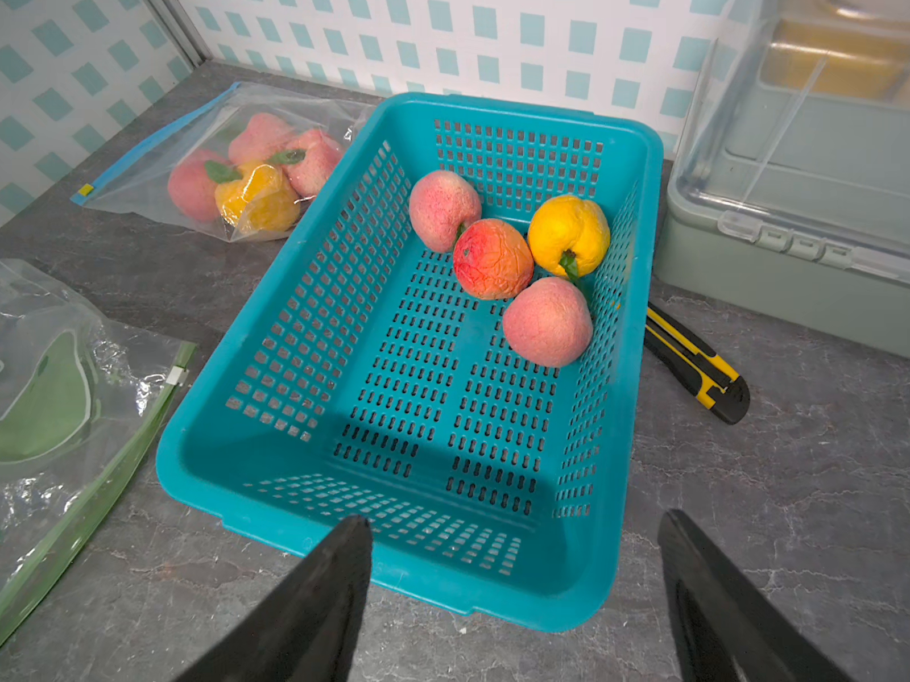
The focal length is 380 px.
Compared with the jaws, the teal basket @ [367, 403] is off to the left.
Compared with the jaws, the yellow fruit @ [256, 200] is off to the left.
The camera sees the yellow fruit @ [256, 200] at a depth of thirty-seven centimetres.
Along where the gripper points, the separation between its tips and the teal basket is twenty-one centimetres.
